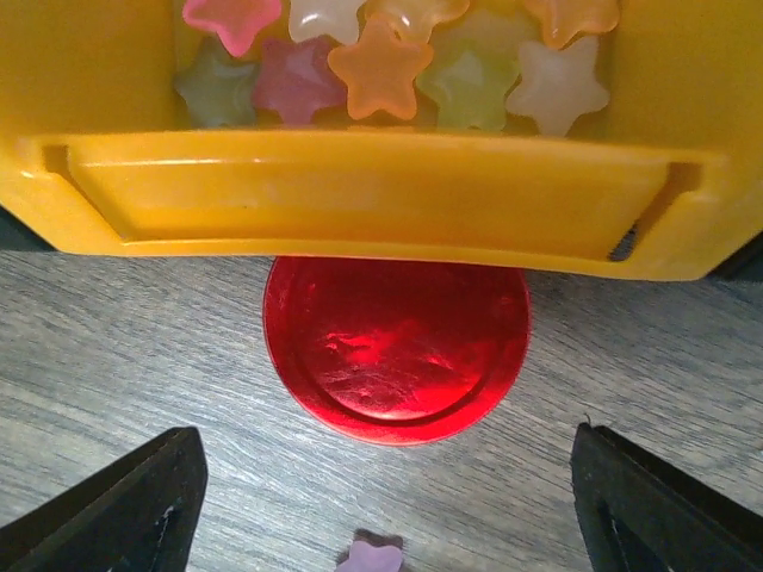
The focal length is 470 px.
> What is the vertical displacement of the red lid from the gripper axis in the gripper's frame? Give it in cm. Reply in plain English.
Just 1 cm up.
> Which way is the purple star near <298, 84> from the fingertips, left or right, and how far? Give it in cm. Reply in plain English.
2 cm to the left, roughly.
> What depth does the camera see the purple star near <298, 84> at? Give it in cm. Reply in plain English.
Roughly 10 cm from the viewpoint.
> Distance of the red lid from the lens? Give it in cm. Reply in plain English.
11 cm.
> I'm the arm. In my wrist camera, how far is the purple star near <298, 84> above or below where I'm pointing? Give it in cm. Reply in plain English.
7 cm up.
